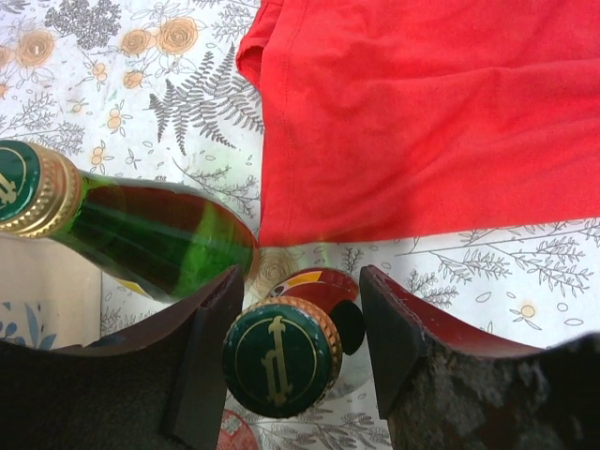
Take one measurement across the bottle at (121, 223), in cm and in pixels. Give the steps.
Real span ≈ 4.1 cm
Edge pixels: (108, 273), (134, 180)
Apparent span = √((134 − 108)² + (273 − 180)²) = 97 px
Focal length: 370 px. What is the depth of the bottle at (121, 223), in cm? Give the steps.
Distance from the camera = focal length × real span / apparent span = 370 × 4.1 / 97 = 15.6 cm
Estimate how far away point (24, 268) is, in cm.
24.9
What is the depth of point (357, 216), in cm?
26.1
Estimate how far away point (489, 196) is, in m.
0.256
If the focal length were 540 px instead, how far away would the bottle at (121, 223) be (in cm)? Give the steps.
Distance from the camera = focal length × real span / apparent span = 540 × 4.1 / 97 = 22.8 cm
